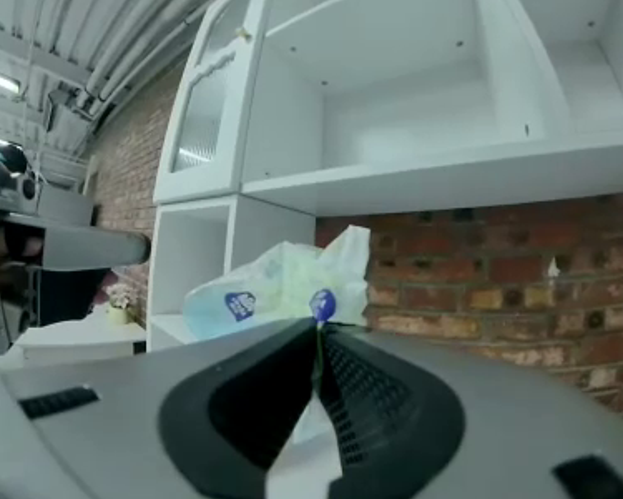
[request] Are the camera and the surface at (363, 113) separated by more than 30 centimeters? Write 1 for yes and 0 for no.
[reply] 1
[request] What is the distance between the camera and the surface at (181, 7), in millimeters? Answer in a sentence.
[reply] The surface at (181, 7) lies at roughly 922 millimeters from the camera.
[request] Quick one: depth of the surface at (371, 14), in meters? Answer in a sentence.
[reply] Seen from the camera, the surface at (371, 14) lies at a depth of 0.300 meters.
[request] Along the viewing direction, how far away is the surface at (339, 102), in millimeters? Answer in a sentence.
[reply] From the viewpoint of this photo, the surface at (339, 102) is 541 millimeters away.
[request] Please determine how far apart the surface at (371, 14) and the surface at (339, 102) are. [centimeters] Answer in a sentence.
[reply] A straight line from the surface at (371, 14) to the surface at (339, 102) would be 24.5 centimeters long.
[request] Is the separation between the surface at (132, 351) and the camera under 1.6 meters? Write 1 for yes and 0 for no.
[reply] 1
